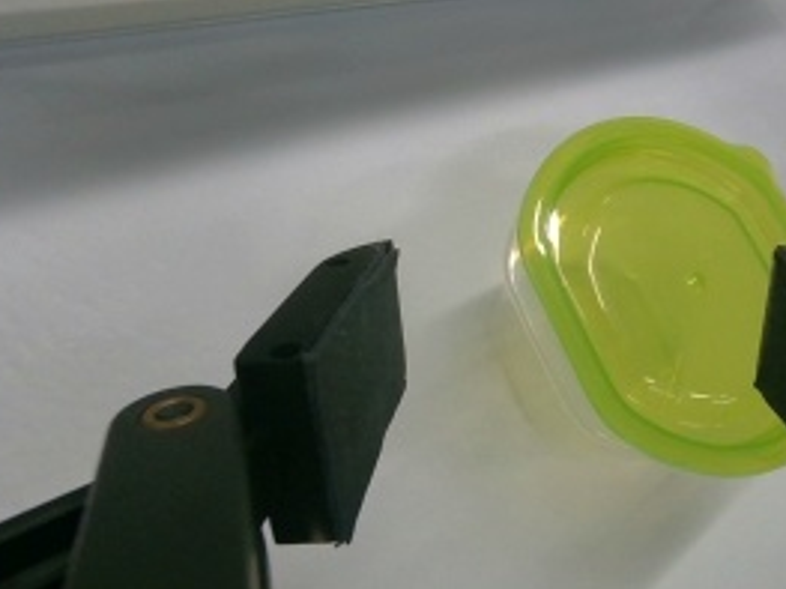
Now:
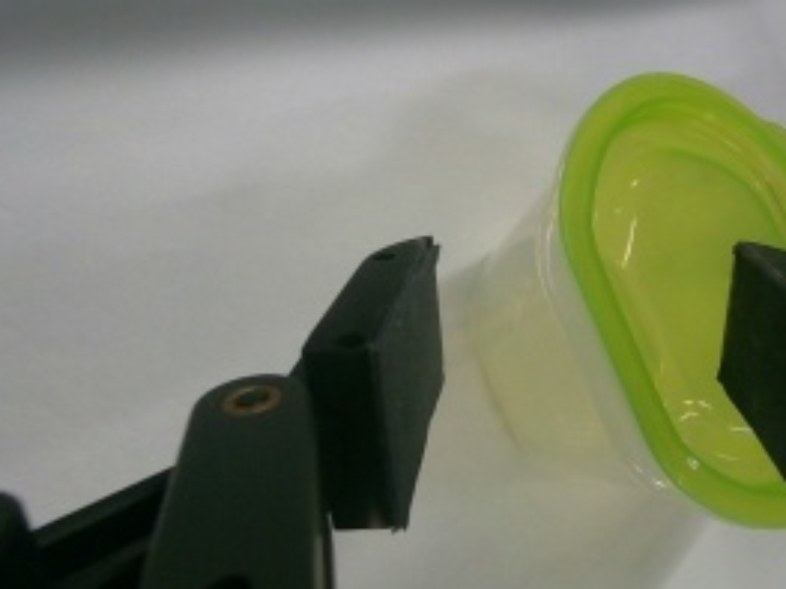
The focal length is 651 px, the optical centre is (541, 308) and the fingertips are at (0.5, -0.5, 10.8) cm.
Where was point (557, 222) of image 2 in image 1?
[518, 248]
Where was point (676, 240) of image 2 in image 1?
[647, 249]
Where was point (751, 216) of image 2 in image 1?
[724, 226]
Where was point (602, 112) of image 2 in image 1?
[563, 154]
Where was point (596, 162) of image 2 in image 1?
[553, 192]
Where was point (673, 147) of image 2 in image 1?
[639, 174]
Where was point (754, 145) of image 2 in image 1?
[723, 165]
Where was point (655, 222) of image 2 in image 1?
[620, 237]
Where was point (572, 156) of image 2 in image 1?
[531, 190]
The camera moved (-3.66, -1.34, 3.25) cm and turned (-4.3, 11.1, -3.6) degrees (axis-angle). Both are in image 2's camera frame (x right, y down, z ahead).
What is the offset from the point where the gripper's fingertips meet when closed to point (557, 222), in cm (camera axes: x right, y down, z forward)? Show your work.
Same point in image 1: (518, 248)
Lens distortion: small
Corrected for the turn = (518, 248) rotated by (4.3, -11.1, 3.6) degrees = (394, 191)
Shift in x = 394 − 557 = -163 px
Pixels from centre = 394 − 541 = -147 px
Depth = (focal length × move right − pixels from centre × move ahead) ÷ shift = (651 × (-3.66) − (-147) × 3.25) ÷ (-163) = (-2382.66 − (-477.75)) ÷ (-163) = -1904.91 ÷ (-163) = 11.7 cm
Right of the camera = (x − centre x) × depth ÷ focal length = (557 − 541) × 11.7 ÷ 651 = 0.3 cm
Down from the camera = (y − centre y) × depth ÷ focal length = (222 − 308) × 11.7 ÷ 651 = -1.5 cm
Offset = (right, down, depth) − fingertips = (0.3, -1.5, 11.7) − (0.5, -0.5, 10.8) = (-0.2, -1.0, 0.9) cm
Between the fingers? maybe
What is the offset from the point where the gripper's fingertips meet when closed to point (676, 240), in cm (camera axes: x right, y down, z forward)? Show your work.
Same point in image 1: (647, 249)
Lens distortion: small
Corrected for the turn = (647, 249) rotated by (4.3, -11.1, 3.6) degrees = (525, 203)
Shift in x = 525 − 676 = -151 px
Pixels from centre = 525 − 541 = -16 px
Depth = (focal length × move right − pixels from centre × move ahead) ÷ shift = (651 × (-3.66) − (-16) × 3.25) ÷ (-151) = (-2382.66 − (-52)) ÷ (-151) = -2330.66 ÷ (-151) = 15.4 cm
Right of the camera = (x − centre x) × depth ÷ focal length = (676 − 541) × 15.4 ÷ 651 = 3.2 cm
Down from the camera = (y − centre y) × depth ÷ focal length = (240 − 308) × 15.4 ÷ 651 = -1.6 cm
Offset = (right, down, depth) − fingertips = (3.2, -1.6, 15.4) − (0.5, -0.5, 10.8) = (2.7, -1.1, 4.6) cm
Between the fingers? no
